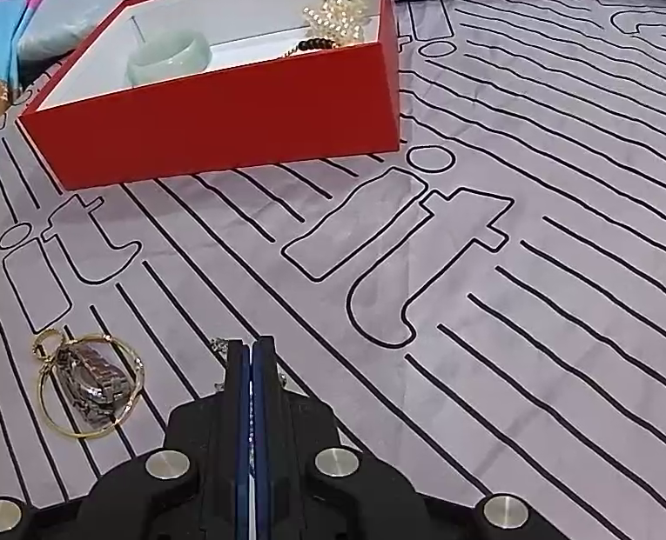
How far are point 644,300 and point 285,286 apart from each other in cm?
16.0

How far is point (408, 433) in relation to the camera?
193 mm

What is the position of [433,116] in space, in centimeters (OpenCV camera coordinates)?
(6.0, -8.8, 30.1)

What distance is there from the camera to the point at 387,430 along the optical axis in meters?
0.195

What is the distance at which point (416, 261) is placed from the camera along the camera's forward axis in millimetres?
240

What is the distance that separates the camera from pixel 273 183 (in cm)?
29.1

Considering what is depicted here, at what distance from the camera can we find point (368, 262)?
0.806 feet

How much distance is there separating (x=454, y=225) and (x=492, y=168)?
43 millimetres

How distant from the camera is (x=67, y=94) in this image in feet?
1.099

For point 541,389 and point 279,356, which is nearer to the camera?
point 541,389

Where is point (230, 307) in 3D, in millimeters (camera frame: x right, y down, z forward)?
(-47, 18, 247)

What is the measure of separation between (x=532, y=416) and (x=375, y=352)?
0.224 feet

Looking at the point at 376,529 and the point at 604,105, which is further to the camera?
the point at 604,105

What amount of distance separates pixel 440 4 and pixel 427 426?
13.13 inches

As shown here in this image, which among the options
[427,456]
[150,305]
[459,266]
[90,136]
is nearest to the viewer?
[427,456]

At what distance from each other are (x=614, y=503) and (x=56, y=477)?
0.224 meters

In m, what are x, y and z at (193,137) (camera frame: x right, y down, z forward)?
(-0.078, -0.075, 0.291)

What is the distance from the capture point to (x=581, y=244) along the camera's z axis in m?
0.224

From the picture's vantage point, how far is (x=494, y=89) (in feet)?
1.001

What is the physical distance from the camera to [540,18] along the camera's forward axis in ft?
1.138

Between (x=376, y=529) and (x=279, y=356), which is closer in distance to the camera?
(x=376, y=529)

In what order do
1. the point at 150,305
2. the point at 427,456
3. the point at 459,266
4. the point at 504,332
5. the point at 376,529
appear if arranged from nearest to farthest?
the point at 376,529 < the point at 427,456 < the point at 504,332 < the point at 459,266 < the point at 150,305

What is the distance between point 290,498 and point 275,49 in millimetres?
384
